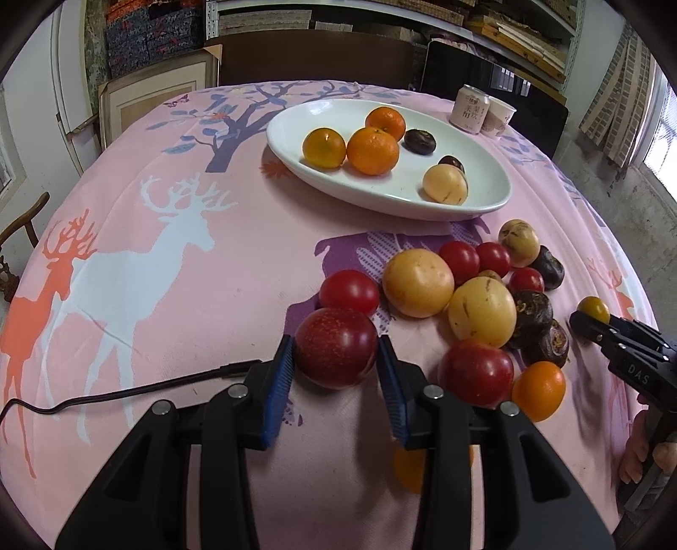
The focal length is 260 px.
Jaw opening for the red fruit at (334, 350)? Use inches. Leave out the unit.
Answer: 1.4
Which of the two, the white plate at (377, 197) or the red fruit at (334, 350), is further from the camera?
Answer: white plate
